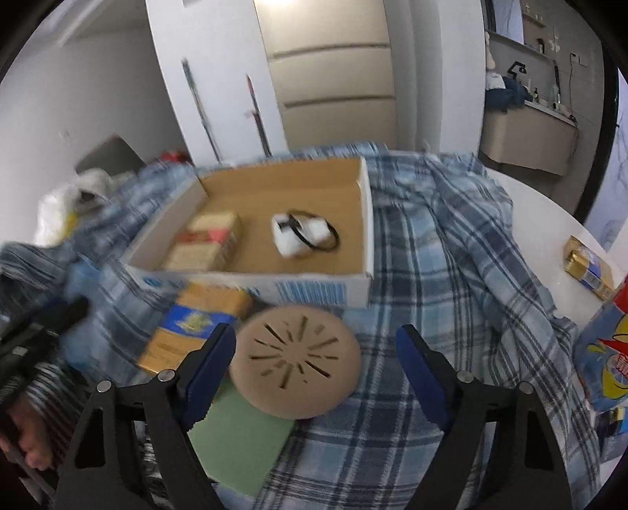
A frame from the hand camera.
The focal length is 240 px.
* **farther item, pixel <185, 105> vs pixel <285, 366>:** Pixel <185, 105>.
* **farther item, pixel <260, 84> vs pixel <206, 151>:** Pixel <206, 151>.
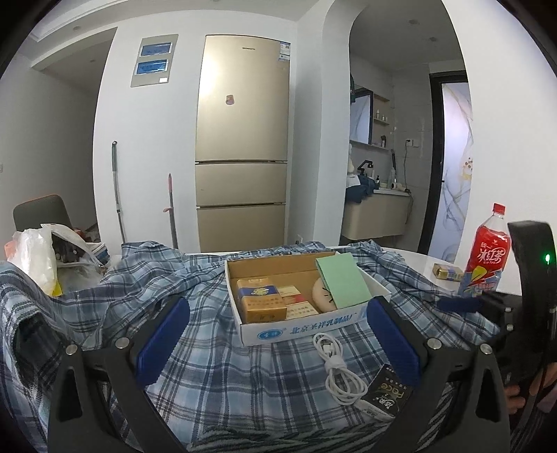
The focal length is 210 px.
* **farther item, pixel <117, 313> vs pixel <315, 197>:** Pixel <315, 197>.
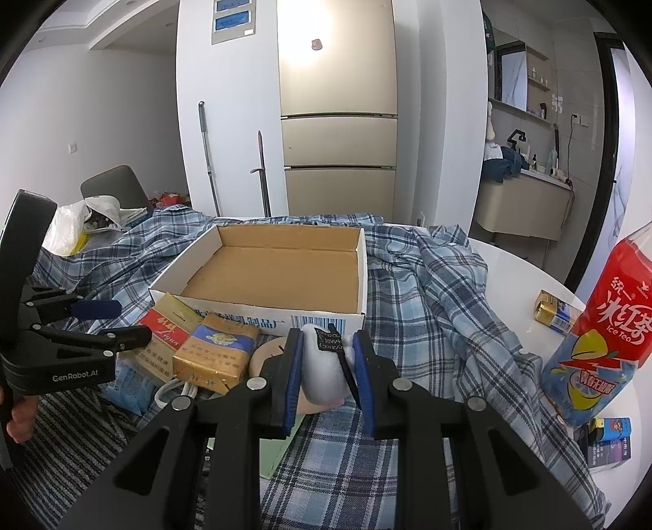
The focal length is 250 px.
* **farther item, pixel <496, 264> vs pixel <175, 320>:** Pixel <496, 264>.
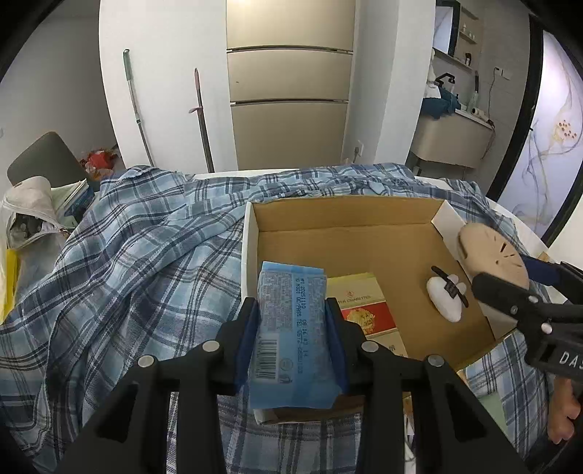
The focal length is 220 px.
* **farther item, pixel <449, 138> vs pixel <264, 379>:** Pixel <449, 138>.
